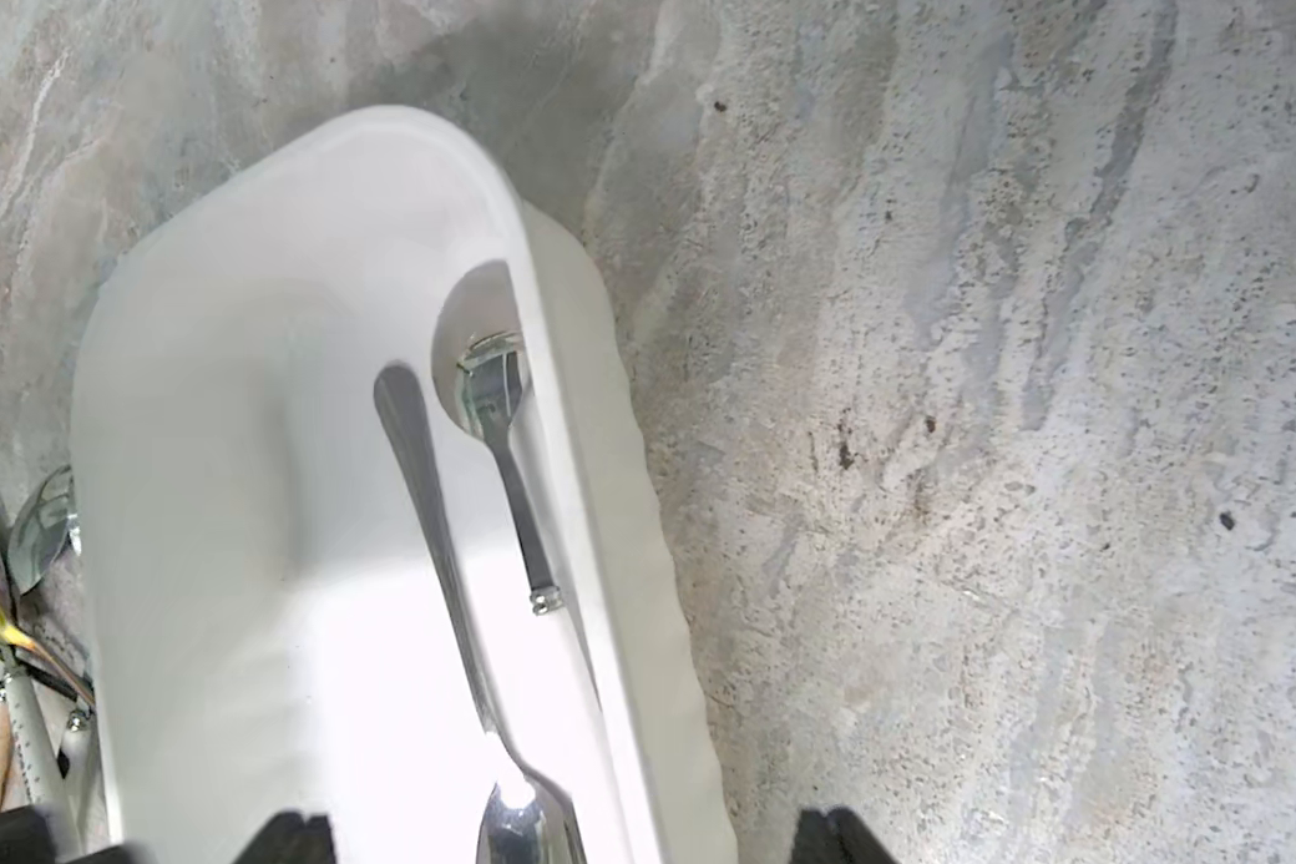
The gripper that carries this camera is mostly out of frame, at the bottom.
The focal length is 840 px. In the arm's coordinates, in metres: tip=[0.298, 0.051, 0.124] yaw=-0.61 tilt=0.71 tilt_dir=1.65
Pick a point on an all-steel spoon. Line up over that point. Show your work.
All-steel spoon: at (452, 596)
Spot straight below the gripper: (786, 634)
Offset right in the image ≈ -0.095 m
Offset up in the image ≈ 0.001 m
Image right, in the arm's axes = (cos(yaw), sin(yaw)) = (cos(-0.61), sin(-0.61)) = (0.820, -0.573)
Image up, in the arm's axes = (-sin(yaw), cos(yaw)) = (0.573, 0.820)
Move = offset right × image right + offset up × image up = -0.095 × (0.820, -0.573) + 0.001 × (0.573, 0.820) = (-0.077, 0.055) m
Target = tip + move = (0.298, 0.051) + (-0.077, 0.055) = (0.221, 0.106) m
Distance to move = √((-0.077)² + 0.055²) = 0.095 m
Lined up before the move (within 0.02 m)? 0.095 ≥ 0.02, so no
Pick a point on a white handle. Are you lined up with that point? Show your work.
White handle: at (525, 519)
Spot straight below the gripper: (786, 634)
Offset right in the image ≈ -0.071 m
Offset up in the image ≈ 0.023 m
Image right, in the arm's axes = (cos(yaw), sin(yaw)) = (cos(-0.61), sin(-0.61)) = (0.820, -0.573)
Image up, in the arm's axes = (-sin(yaw), cos(yaw)) = (0.573, 0.820)
Move = offset right × image right + offset up × image up = -0.071 × (0.820, -0.573) + 0.023 × (0.573, 0.820) = (-0.045, 0.060) m
Target = tip + move = (0.298, 0.051) + (-0.045, 0.060) = (0.253, 0.111) m
Distance to move = √((-0.045)² + 0.060²) = 0.075 m
Lined up (within 0.02 m)? 0.075 ≥ 0.02, so no
